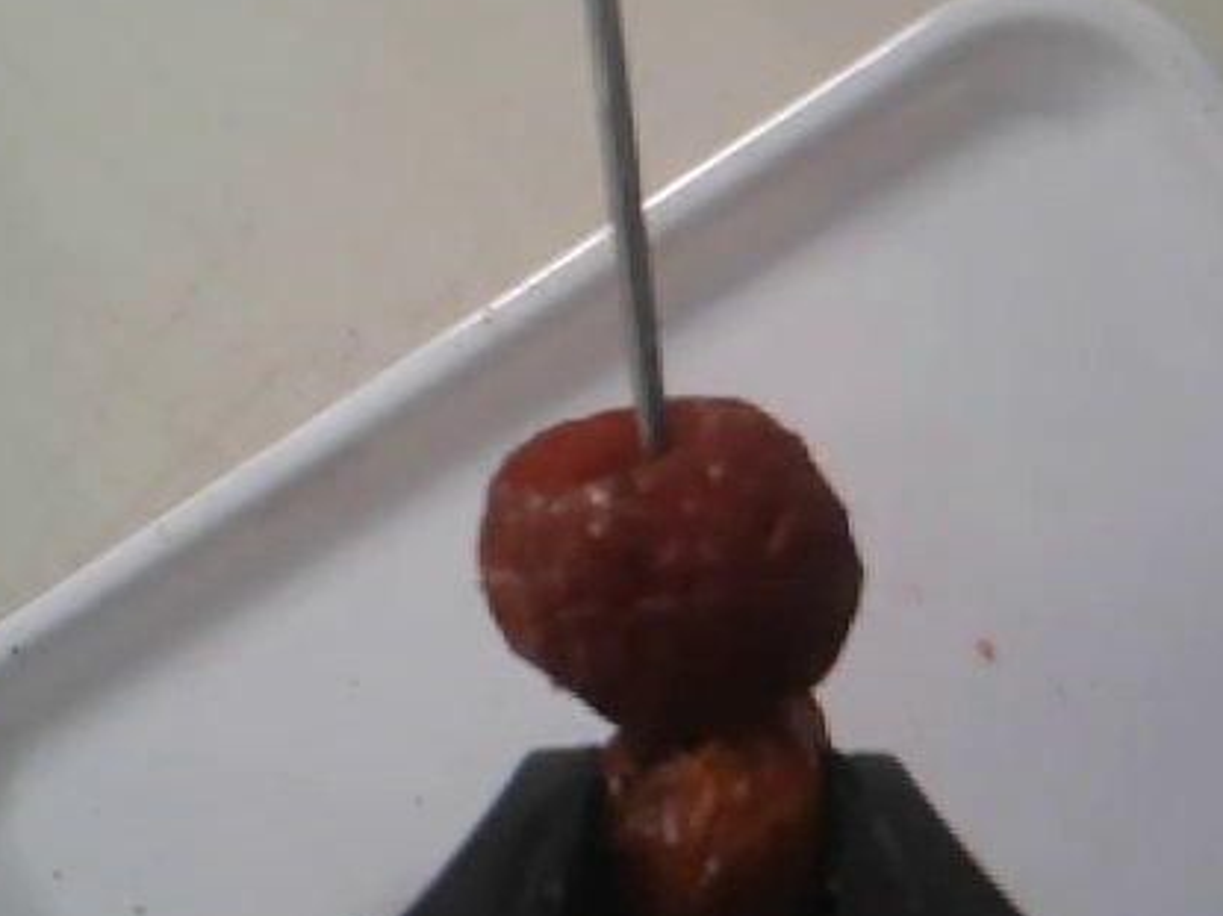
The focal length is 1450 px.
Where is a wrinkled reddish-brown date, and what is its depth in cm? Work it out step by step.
Pixel: (685, 581)
Opposite edges: (508, 639), (828, 489)
Size in pixels = √((828 − 508)² + (639 − 489)²) = 353 px
True size ≈ 2.6 cm
Depth = focal length × true size / size in pixels = 1450 × 2.6 / 353 = 10.7 cm
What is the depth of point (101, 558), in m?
0.256
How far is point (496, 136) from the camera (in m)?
0.248
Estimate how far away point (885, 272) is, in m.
0.237
